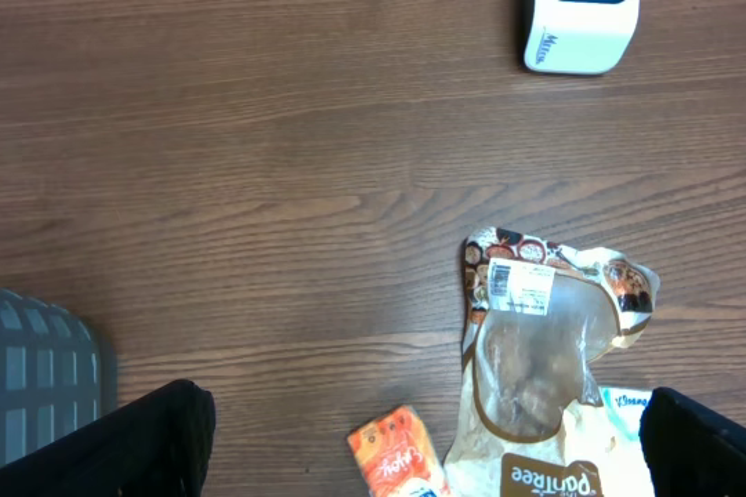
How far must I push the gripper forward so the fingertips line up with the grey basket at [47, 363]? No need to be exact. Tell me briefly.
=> Close to 133 millimeters.
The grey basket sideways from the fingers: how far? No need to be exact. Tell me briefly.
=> From here, 220 millimeters to the left.
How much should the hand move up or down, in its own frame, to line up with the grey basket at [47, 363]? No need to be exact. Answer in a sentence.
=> The gripper should go 102 millimeters down.
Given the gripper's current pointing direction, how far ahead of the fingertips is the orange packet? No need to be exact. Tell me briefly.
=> 157 millimeters from the fingertips.
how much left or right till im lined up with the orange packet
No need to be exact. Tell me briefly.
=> 23 millimeters to the left, approximately.
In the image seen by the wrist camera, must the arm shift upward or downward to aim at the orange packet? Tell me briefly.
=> Needs to go down.
